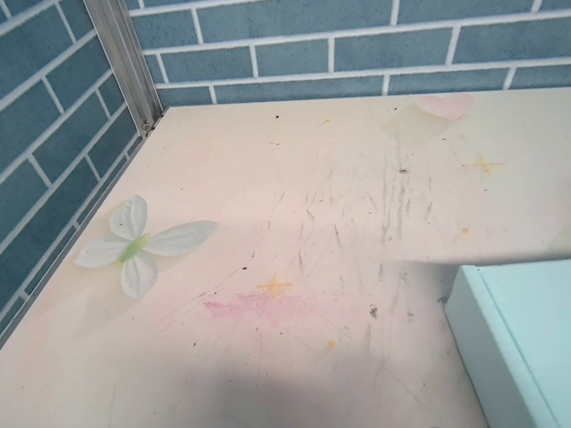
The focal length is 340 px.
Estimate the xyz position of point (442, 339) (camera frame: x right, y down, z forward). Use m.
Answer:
(0.089, 0.068, 0.196)

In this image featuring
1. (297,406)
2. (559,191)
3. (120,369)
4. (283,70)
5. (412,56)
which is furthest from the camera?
(283,70)

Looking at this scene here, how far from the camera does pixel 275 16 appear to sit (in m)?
0.41

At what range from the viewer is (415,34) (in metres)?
0.40

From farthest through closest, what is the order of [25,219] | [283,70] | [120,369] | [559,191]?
[283,70] > [25,219] > [559,191] > [120,369]

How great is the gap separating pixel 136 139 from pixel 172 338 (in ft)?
1.16

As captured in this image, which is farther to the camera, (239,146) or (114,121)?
(114,121)

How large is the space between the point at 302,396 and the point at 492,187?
21.2cm

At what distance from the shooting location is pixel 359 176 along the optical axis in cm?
30.6

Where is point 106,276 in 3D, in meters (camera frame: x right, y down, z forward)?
(-0.143, 0.047, 0.253)

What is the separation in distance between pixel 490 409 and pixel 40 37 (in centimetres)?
44.9

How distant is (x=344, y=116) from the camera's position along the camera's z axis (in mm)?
377

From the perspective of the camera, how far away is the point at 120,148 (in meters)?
0.45

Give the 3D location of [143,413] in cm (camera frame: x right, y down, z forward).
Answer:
(-8.2, 10.7, 17.7)

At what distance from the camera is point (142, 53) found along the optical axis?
1.470 feet

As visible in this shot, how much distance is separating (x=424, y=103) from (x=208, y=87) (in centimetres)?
27.1

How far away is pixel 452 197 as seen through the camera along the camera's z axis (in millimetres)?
277

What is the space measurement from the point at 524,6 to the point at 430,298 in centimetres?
31.0

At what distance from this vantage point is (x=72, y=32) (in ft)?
1.21

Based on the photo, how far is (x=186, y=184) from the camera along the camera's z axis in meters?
0.33

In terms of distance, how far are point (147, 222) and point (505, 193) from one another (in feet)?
0.95

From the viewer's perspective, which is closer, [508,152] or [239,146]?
[508,152]
